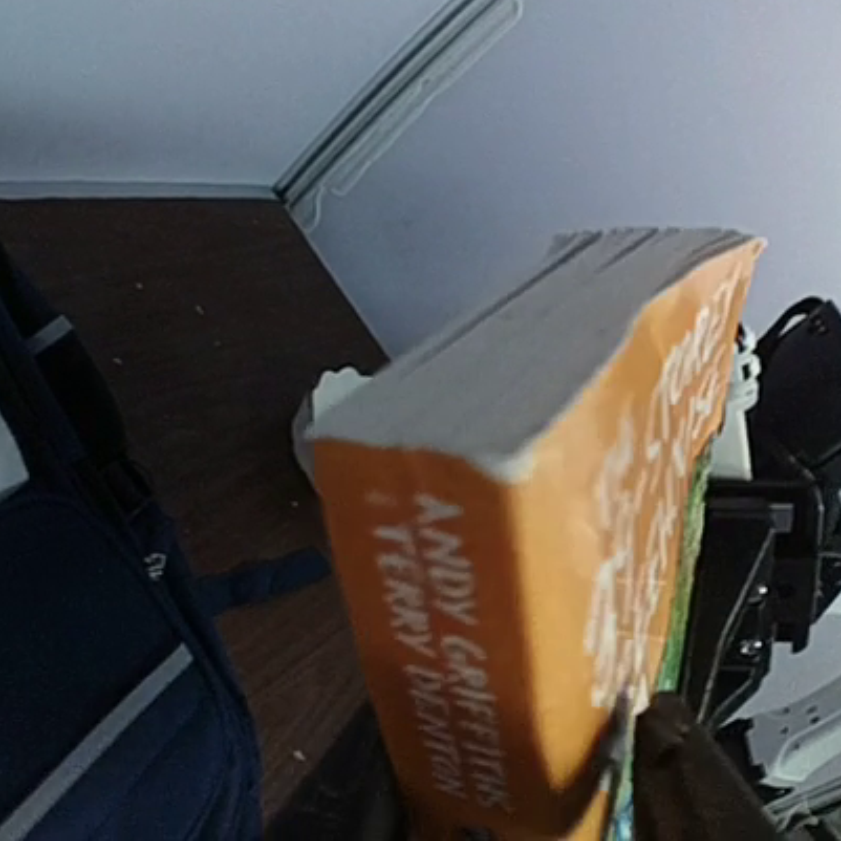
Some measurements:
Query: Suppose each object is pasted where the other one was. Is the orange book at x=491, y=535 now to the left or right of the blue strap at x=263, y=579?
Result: left
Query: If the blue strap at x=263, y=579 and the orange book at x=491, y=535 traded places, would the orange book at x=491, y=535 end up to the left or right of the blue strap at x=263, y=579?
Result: left
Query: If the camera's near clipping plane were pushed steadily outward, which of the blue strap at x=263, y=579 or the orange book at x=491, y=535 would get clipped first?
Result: the orange book
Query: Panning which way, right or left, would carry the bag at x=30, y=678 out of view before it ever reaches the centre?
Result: right
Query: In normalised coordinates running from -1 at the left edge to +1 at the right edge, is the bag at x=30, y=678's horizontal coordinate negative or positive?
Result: negative
